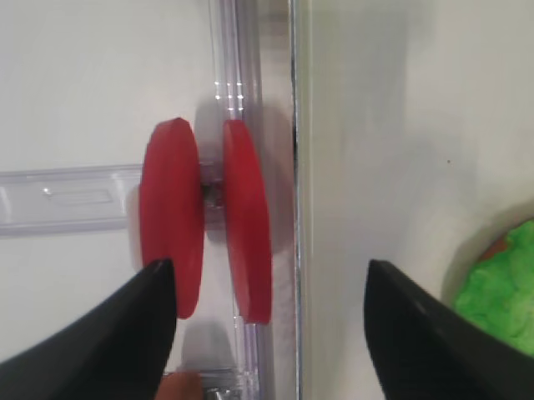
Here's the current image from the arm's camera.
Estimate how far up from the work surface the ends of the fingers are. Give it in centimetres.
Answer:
9.7
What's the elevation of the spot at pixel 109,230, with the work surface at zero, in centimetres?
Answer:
0.0
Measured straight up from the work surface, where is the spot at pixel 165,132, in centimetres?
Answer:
6.1
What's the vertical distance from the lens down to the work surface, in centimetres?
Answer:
20.6
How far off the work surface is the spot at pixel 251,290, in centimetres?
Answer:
8.0
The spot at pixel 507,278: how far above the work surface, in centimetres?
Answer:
2.1
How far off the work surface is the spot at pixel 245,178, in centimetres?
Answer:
7.3
